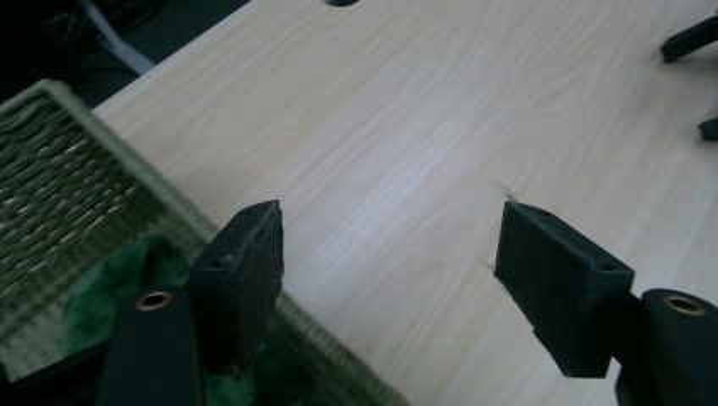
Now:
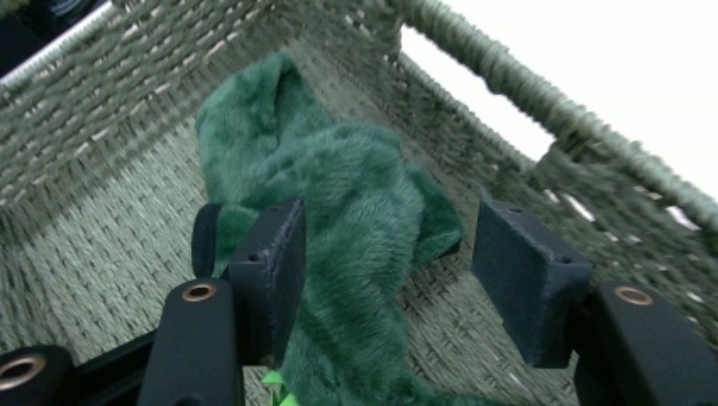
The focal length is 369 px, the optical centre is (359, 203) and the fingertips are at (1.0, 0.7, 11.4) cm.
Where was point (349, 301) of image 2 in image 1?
out of view
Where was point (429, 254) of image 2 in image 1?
out of view
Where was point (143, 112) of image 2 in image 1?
[14, 294]
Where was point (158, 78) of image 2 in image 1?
[32, 260]
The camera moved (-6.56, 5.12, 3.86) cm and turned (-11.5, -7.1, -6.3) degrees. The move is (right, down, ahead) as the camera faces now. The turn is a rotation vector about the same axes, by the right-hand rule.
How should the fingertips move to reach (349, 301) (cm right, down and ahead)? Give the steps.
Same point in image 1: out of view, so can't triangulate
Depth by eye ≈ 17.0 cm
Right of the camera = (x - centre x) · depth / focal length = (349 - 359) · 17.0 / 369 = -0.5 cm
Down from the camera = (y - centre y) · depth / focal length = (301 - 203) · 17.0 / 369 = 4.5 cm
From the fingertips = (right, down, depth) - fingertips = (-0.5, 4.5, 17.0) - (1.0, 0.7, 11.4) = (-1.5, 3.8, 5.6) cm
If I closed now, would that point be between the fingertips? no
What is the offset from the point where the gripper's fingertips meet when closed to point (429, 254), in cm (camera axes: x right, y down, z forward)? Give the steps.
Same point in image 1: out of view, so can't triangulate
Depth by eye ≈ 19.7 cm
Right of the camera = (x - centre x) · depth / focal length = (429 - 359) · 19.7 / 369 = 3.7 cm
Down from the camera = (y - centre y) · depth / focal length = (254 - 203) · 19.7 / 369 = 2.7 cm
From the fingertips = (right, down, depth) - fingertips = (3.7, 2.7, 19.7) - (1.0, 0.7, 11.4) = (2.7, 2.0, 8.3) cm
If I closed now, would that point be between the fingertips? no
